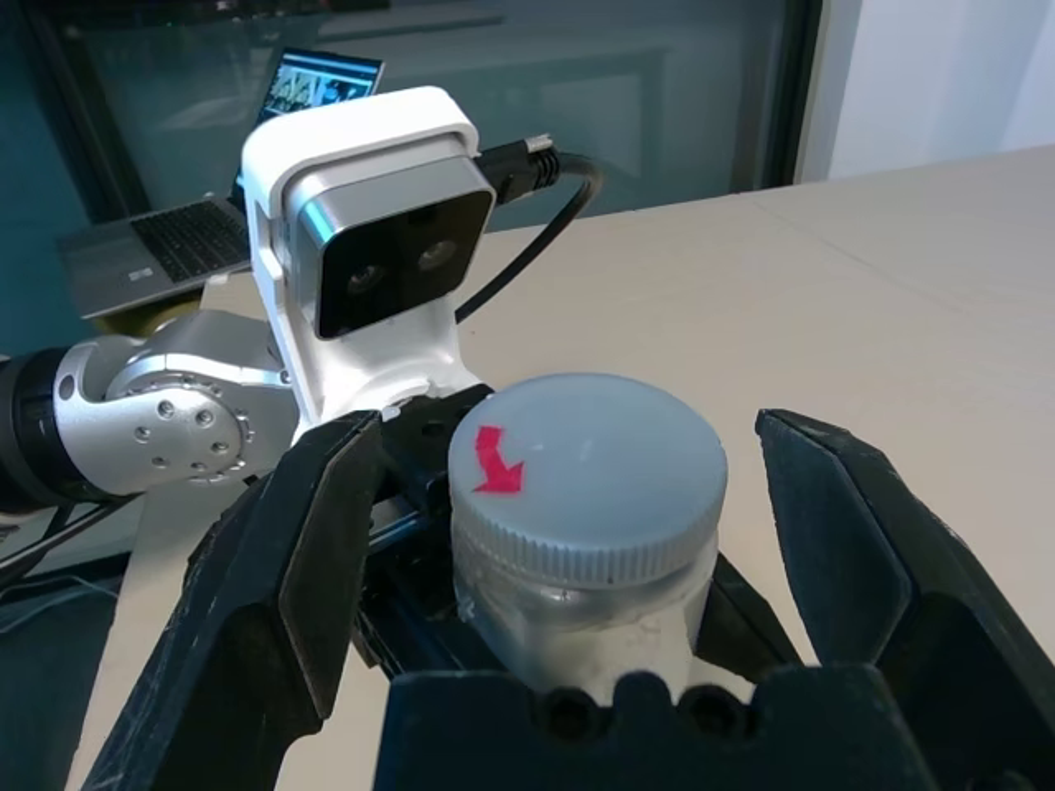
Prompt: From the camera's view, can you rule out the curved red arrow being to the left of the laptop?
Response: yes

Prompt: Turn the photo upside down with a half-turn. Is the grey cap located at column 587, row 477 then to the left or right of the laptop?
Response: left

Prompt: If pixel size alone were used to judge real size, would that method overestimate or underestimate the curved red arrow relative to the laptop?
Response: overestimate

